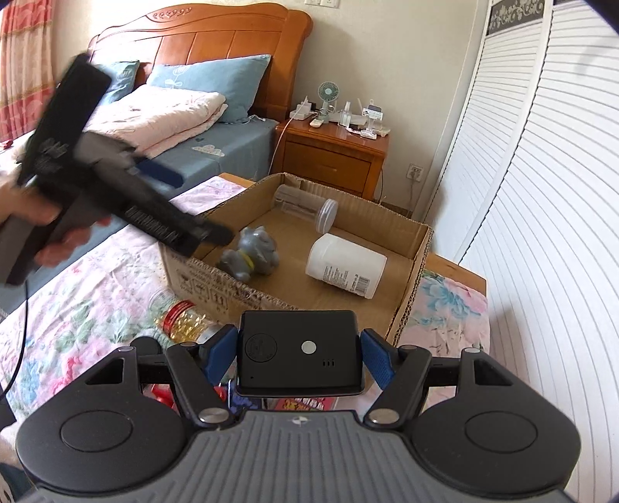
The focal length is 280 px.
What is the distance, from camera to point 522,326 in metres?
0.387

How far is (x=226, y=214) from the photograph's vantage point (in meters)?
0.364

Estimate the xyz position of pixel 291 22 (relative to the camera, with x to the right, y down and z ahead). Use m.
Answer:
(-0.046, -1.154, 1.013)

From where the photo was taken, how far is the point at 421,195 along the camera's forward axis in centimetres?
148.4

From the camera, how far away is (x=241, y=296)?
24.9cm

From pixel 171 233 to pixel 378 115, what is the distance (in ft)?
3.979

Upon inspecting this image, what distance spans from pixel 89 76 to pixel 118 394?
0.152 m

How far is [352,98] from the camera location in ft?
4.213

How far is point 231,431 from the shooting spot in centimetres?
5.1

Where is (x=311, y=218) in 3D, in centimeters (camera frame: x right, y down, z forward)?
(1.6, -7.0, 42.6)

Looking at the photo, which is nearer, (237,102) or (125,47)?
(237,102)

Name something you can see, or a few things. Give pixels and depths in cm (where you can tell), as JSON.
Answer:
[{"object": "floral cloth", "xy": [77, 310], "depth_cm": 27.7}, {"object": "white bottle", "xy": [346, 265], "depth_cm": 31.4}, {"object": "cardboard box", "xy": [398, 291]}, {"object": "yellow collar", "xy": [249, 260], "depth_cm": 32.3}, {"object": "clear jar", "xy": [306, 205]}, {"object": "red band", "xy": [180, 315]}]

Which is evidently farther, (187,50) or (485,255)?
(187,50)

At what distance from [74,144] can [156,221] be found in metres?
0.073

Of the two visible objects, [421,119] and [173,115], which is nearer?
[173,115]

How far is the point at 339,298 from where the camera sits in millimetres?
331

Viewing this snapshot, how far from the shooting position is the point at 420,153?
136.3 centimetres

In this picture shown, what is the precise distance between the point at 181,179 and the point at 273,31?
1298 mm
